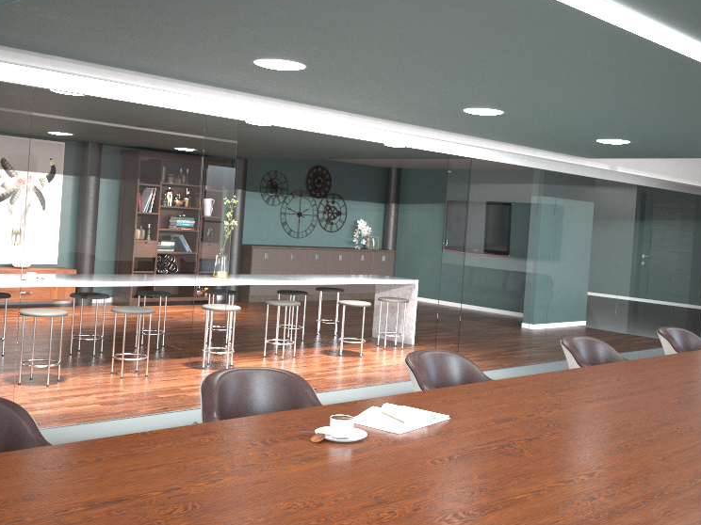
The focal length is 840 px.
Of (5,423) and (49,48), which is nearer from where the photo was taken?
(5,423)

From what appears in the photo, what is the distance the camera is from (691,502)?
1940 millimetres

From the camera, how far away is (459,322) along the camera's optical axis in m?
6.86

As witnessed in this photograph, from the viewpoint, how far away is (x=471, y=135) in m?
6.55

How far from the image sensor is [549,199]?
759 centimetres

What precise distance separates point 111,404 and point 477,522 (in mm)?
3465

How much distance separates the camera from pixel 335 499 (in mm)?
1838

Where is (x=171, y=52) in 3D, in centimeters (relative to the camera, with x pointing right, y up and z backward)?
(-83, 98, -391)

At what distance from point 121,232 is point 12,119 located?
834 mm

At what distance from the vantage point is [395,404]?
9.22 feet

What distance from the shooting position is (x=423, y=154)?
28.6ft

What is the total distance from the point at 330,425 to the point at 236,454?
313 mm

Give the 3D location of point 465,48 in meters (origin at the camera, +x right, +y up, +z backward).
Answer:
(0.46, 0.86, -3.32)

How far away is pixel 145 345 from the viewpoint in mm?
4912

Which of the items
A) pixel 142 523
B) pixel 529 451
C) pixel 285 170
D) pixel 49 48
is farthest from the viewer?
pixel 285 170

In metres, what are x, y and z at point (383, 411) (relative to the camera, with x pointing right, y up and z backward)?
(0.10, -0.45, -2.56)

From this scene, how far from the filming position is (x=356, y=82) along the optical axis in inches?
172

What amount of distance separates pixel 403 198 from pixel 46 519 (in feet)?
42.2

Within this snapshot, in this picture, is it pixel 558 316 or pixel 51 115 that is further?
pixel 558 316

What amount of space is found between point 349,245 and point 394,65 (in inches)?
399

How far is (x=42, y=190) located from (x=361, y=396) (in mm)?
2738

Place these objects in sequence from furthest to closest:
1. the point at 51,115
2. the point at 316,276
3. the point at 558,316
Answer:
the point at 316,276 → the point at 558,316 → the point at 51,115

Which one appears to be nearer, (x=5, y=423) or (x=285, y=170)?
(x=5, y=423)
